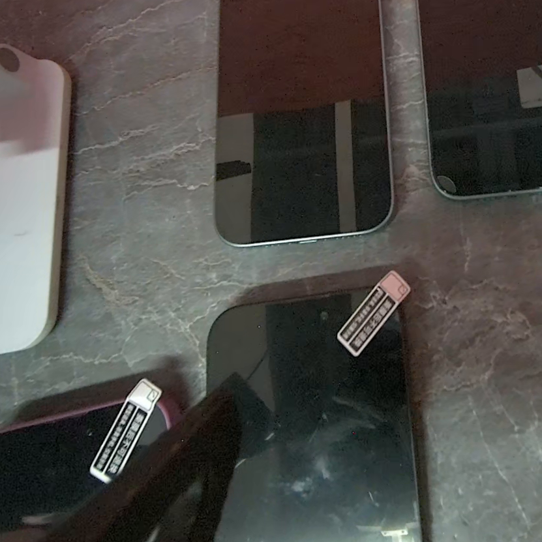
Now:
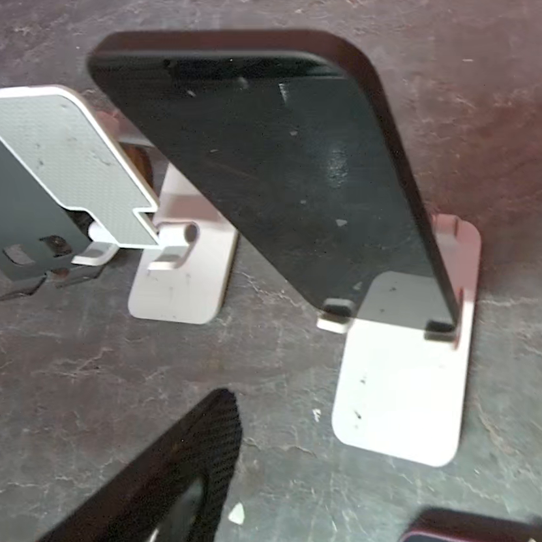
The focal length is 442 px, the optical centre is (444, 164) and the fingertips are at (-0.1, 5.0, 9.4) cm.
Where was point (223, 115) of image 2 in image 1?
out of view
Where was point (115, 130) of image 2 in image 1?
out of view
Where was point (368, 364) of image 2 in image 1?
out of view
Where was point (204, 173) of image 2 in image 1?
out of view
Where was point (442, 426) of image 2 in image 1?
[28, 297]
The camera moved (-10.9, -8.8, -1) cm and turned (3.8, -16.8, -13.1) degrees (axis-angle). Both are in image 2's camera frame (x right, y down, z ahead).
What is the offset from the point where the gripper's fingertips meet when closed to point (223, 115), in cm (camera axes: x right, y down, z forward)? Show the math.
Same point in image 1: out of view, so can't triangulate
Depth by eye ≈ 10.3 cm
Right of the camera = (x - centre x) × depth / focal length = (223 - 444) × 10.3 / 442 = -5.2 cm
Down from the camera = (y - centre y) × depth / focal length = (115 - 164) × 10.3 / 442 = -1.1 cm
Offset = (right, down, depth) - fingertips = (-5.2, -1.1, 10.3) - (-0.1, 5.0, 9.4) = (-5.1, -6.1, 0.9) cm
Between the fingers? no
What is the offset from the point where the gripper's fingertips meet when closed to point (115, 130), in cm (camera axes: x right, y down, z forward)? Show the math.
Same point in image 1: out of view, so can't triangulate
Depth by eye ≈ 22.3 cm
Right of the camera ≈ -16.7 cm
Down from the camera ≈ -1.6 cm
Offset = (right, down, depth) - fingertips = (-16.7, -1.6, 22.3) - (-0.1, 5.0, 9.4) = (-16.6, -6.6, 12.9) cm
Between the fingers? no
